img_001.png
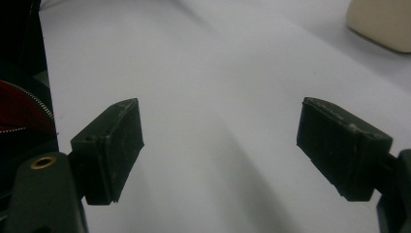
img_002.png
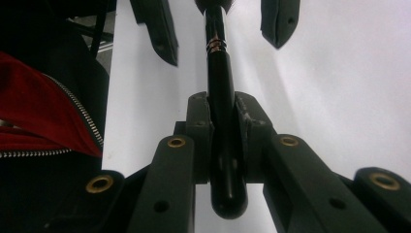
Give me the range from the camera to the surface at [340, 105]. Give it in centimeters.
14.7 centimetres
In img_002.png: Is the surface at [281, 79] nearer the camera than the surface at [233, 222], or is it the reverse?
the surface at [233, 222]
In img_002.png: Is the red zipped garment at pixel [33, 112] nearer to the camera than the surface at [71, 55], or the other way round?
the red zipped garment at pixel [33, 112]
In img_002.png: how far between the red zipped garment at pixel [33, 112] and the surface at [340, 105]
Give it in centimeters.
23.0 centimetres
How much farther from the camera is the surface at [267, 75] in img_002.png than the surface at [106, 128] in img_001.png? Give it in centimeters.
9.7 centimetres
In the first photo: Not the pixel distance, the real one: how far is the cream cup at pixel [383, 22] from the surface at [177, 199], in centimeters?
22.7 centimetres
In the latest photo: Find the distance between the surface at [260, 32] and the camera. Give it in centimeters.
19.2 centimetres
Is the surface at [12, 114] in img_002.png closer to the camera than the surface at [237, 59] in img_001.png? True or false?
true
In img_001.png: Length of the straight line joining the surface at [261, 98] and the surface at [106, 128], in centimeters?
14.0 centimetres
